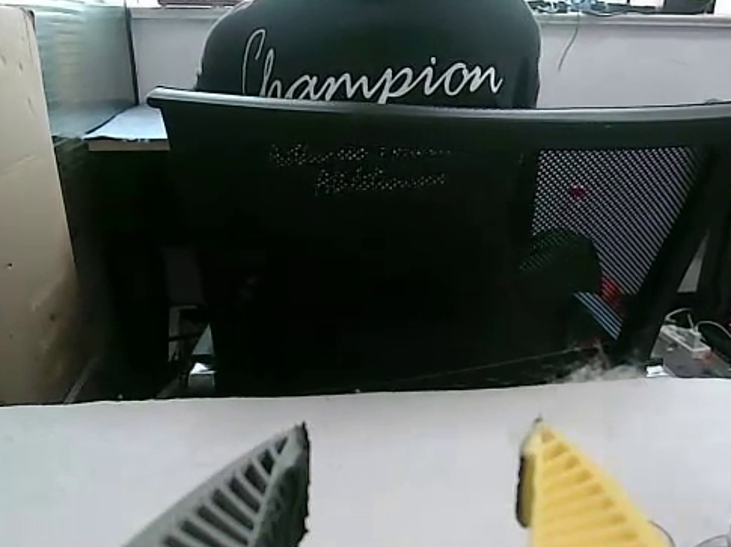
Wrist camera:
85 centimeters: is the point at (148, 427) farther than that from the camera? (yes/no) No.
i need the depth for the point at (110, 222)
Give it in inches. It's 61.8 inches away.
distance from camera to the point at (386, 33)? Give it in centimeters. It's roughly 77.8 centimeters from the lens.
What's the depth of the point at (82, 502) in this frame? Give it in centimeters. 35.7 centimeters or so.
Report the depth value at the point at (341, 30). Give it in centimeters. 78.1 centimeters or so.
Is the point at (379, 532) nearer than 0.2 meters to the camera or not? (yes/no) No.
